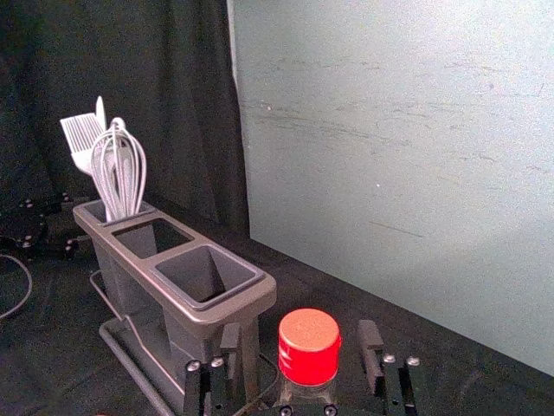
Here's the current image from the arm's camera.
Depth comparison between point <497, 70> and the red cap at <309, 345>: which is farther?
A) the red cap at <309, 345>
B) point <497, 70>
B)
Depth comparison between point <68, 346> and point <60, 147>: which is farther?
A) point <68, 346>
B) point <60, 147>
B)
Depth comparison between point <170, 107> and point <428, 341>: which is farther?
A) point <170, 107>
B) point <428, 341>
A)
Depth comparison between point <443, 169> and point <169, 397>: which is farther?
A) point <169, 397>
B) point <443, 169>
B)
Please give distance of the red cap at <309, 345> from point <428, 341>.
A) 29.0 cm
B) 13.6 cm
A)
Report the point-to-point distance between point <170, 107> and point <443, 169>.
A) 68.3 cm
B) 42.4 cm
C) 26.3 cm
A)
